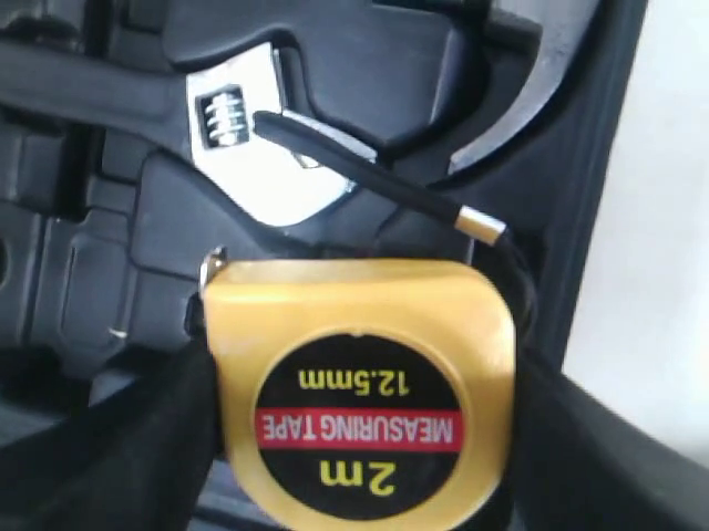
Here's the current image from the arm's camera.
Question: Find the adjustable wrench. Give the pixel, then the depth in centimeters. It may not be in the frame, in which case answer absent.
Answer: (260, 151), 15.7 centimetres

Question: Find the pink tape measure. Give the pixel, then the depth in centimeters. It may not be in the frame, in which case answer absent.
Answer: absent

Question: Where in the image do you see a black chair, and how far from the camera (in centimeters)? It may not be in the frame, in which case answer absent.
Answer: absent

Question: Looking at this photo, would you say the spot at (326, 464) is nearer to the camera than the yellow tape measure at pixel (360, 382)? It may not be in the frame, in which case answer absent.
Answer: Yes

